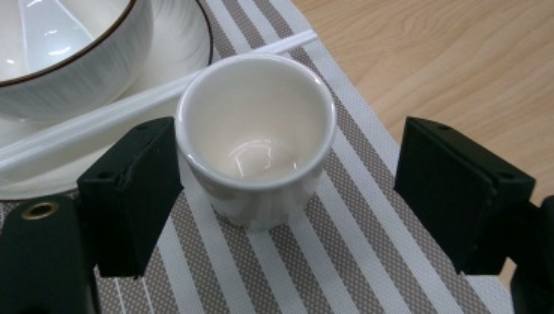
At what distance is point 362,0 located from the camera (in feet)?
0.851

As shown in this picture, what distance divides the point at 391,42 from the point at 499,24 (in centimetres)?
8.8

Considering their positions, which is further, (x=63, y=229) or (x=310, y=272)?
(x=310, y=272)

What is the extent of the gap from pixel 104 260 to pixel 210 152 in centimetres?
9.8

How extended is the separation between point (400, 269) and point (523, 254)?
0.337 feet

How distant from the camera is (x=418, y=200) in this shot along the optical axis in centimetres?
10.1

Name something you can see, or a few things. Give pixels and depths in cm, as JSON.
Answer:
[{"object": "striped mat", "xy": [370, 218], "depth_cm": 18.1}, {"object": "small white cup", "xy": [255, 134], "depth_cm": 18.6}]

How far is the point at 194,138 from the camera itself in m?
0.141

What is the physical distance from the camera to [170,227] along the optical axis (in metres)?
0.177

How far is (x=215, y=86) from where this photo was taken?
146mm

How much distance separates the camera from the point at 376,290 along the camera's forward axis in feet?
0.540

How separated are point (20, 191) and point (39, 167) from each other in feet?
0.051

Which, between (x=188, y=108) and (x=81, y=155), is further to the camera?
(x=81, y=155)

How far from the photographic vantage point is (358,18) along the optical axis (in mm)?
250

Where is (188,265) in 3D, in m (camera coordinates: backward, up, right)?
(-0.169, -0.056, -0.046)

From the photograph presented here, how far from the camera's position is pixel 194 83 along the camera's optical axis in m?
0.136

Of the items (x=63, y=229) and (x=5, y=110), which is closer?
(x=63, y=229)

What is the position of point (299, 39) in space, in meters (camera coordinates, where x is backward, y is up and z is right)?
(-0.191, 0.069, 0.013)
